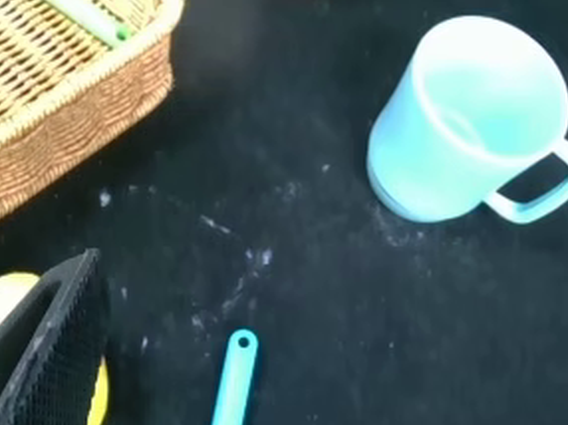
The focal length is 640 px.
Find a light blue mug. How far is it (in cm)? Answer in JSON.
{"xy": [475, 116], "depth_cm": 35.0}
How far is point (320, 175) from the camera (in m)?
0.374
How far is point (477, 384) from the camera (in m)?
0.357
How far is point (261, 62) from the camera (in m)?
0.387
